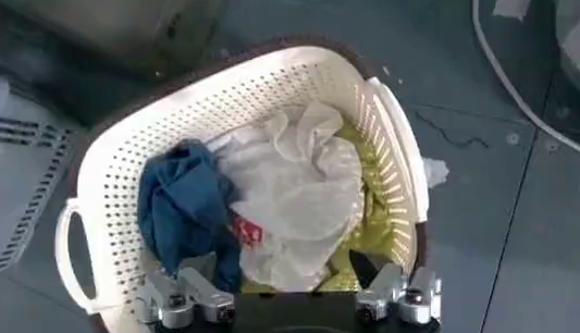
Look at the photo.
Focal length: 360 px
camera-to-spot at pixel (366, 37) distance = 23.3 inches
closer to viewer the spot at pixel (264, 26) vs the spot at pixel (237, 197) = the spot at pixel (237, 197)
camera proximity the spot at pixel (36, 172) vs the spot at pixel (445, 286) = the spot at pixel (445, 286)
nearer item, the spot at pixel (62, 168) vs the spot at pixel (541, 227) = the spot at pixel (541, 227)
